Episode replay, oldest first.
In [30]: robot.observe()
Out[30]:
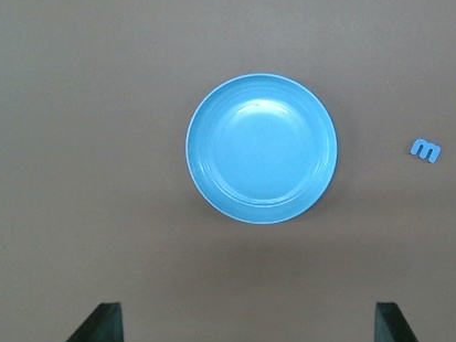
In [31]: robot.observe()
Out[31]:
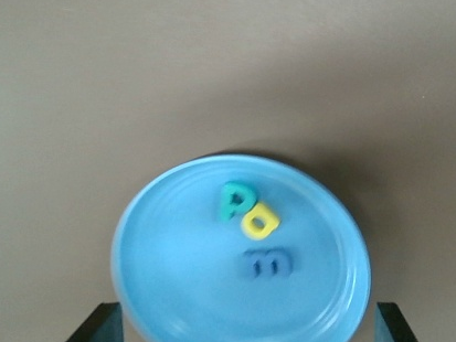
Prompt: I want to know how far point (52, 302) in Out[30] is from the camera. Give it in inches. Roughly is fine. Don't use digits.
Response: twenty-six inches

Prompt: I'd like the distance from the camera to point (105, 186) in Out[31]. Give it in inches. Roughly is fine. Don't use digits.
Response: fourteen inches

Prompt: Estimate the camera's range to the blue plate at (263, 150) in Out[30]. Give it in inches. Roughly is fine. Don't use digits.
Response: twenty-three inches

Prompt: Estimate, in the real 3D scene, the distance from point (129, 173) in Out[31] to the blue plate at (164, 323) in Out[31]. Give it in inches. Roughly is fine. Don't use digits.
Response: five inches

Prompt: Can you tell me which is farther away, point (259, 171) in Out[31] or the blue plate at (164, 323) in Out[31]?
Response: the blue plate at (164, 323) in Out[31]

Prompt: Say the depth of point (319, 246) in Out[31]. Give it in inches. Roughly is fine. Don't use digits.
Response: thirteen inches

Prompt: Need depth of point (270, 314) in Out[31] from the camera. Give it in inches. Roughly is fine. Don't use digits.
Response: fourteen inches

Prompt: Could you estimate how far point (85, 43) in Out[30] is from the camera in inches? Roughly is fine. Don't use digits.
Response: twenty-three inches

